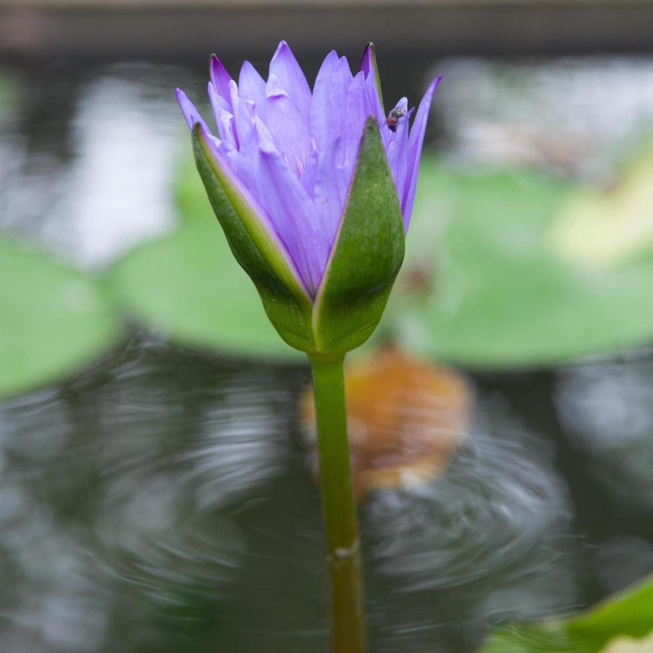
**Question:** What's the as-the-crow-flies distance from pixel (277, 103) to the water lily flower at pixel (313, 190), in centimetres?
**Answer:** 2.4 centimeters.

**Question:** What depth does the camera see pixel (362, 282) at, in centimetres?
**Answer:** 32.3 centimeters.

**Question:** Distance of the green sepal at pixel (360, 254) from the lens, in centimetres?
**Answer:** 31.6 centimeters.

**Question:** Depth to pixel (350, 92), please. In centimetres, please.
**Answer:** 32.2 centimeters.

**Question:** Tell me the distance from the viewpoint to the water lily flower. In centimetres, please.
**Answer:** 31.9 centimeters.

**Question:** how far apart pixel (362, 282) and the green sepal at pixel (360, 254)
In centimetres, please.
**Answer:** 0.9 centimeters.

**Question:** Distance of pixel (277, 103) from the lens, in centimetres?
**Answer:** 32.6 centimeters.

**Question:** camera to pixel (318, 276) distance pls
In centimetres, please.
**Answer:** 32.4 centimeters.

